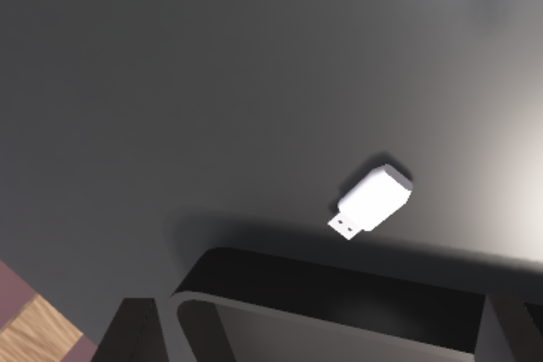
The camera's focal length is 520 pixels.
**Question:** So if I just push forward from here, do I pass within 1.5 cm of the USB stick?
**Answer:** No

**Question:** How distant is point <295, 32> from the gripper fingertips? (in cm) No need to be exact. Reply in plain English.
**Answer:** About 11 cm straight-line.

**Question:** Tell me how to nudge the arm so it's aiming right at point <82, 24>. (in cm) No need to be exact. Reply in plain English.
**Answer:** Slide 10 cm left and 4 cm up.

**Question:** In the direction the gripper is pointing, how far off is the USB stick? (in cm) No need to be exact. Reply in plain English.
**Answer:** 9 cm or so.

